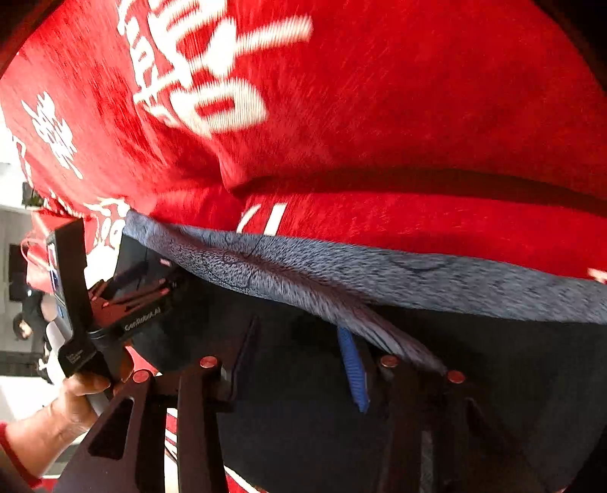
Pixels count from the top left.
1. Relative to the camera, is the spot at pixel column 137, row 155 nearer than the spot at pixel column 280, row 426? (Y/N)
N
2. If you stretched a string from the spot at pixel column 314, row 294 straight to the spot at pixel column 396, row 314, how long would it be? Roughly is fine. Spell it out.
two inches
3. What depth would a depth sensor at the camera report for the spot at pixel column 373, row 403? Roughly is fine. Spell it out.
three inches
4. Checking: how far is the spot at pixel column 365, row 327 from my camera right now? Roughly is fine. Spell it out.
four inches
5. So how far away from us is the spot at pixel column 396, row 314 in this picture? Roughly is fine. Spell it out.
five inches
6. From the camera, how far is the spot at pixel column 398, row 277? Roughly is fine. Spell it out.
five inches
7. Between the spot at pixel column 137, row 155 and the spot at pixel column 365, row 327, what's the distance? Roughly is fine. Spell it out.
twelve inches
